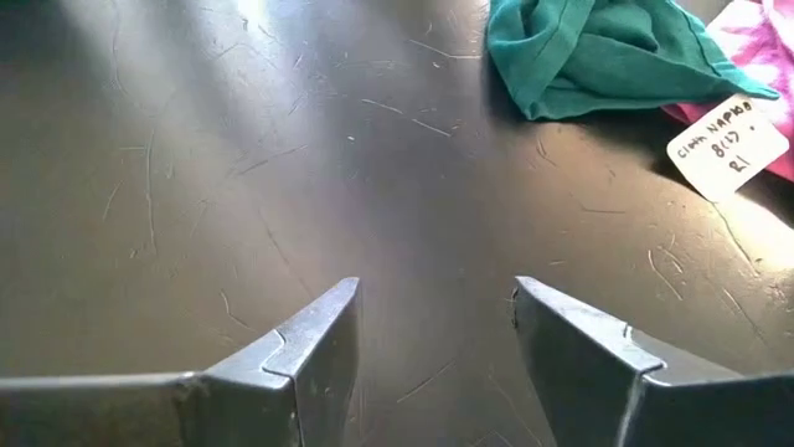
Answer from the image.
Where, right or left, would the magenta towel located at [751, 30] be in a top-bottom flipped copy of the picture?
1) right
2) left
1) right
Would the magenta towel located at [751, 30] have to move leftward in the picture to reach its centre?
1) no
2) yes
2) yes
